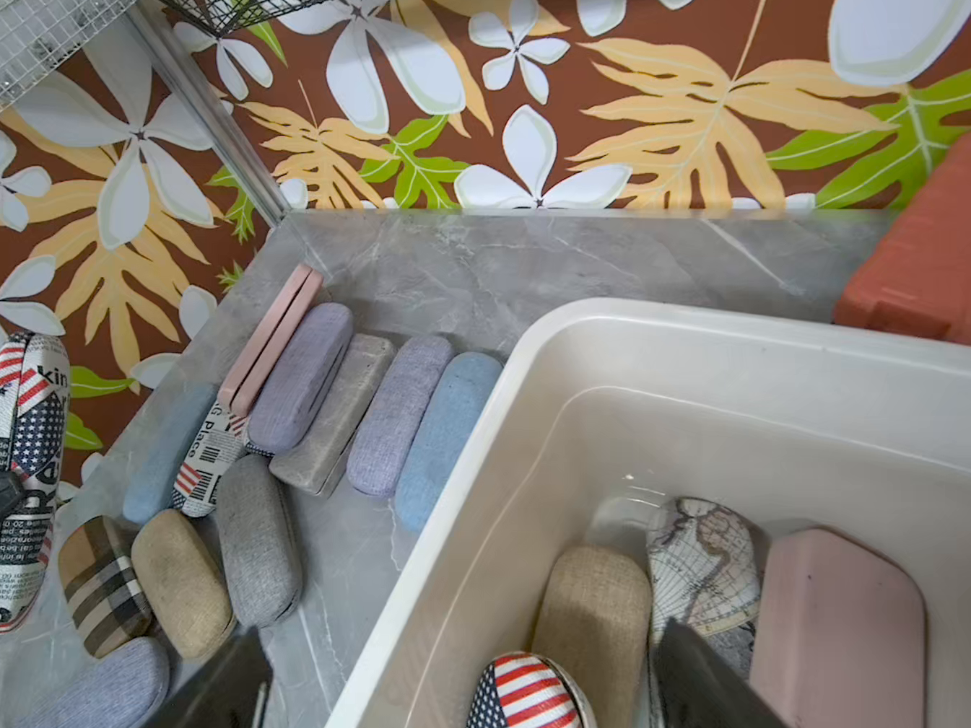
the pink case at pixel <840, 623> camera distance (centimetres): 24
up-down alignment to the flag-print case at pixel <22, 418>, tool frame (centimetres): 5 down
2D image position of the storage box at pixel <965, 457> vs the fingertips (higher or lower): higher
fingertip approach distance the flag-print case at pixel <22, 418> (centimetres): 17
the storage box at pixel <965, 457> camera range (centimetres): 19
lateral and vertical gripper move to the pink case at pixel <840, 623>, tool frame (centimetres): 20 to the right, 12 down
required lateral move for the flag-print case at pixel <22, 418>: left
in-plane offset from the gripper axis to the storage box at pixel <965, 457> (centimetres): 21 to the right, 2 down
